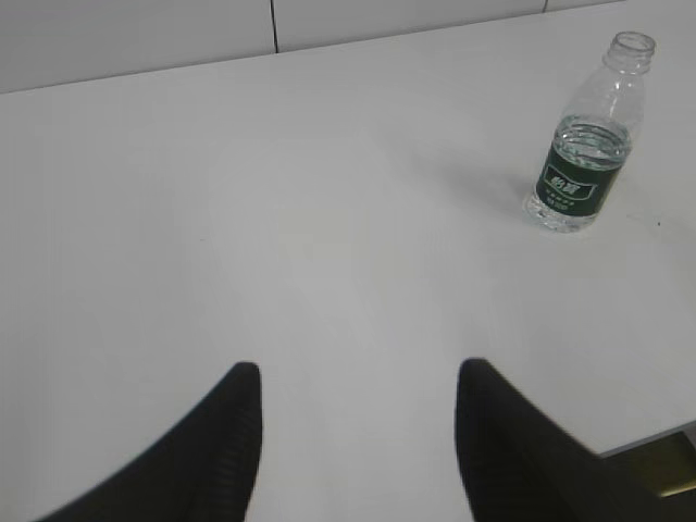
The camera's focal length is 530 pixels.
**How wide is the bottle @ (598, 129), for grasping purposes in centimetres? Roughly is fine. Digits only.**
5

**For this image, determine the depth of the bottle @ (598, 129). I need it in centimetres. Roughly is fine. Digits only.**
39

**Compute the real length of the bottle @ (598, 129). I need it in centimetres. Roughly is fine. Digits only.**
16

